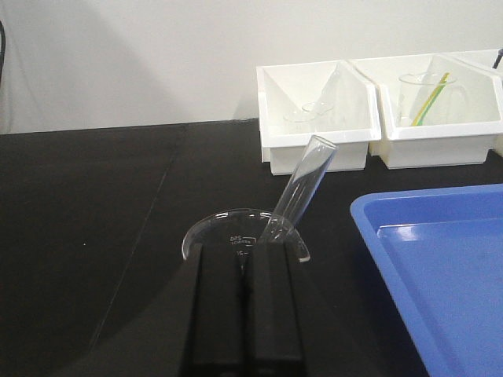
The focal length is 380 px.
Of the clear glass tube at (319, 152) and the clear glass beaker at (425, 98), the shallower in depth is the clear glass tube.
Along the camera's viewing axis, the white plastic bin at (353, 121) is 54.2cm out.
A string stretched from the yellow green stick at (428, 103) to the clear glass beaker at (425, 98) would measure 1.1cm.
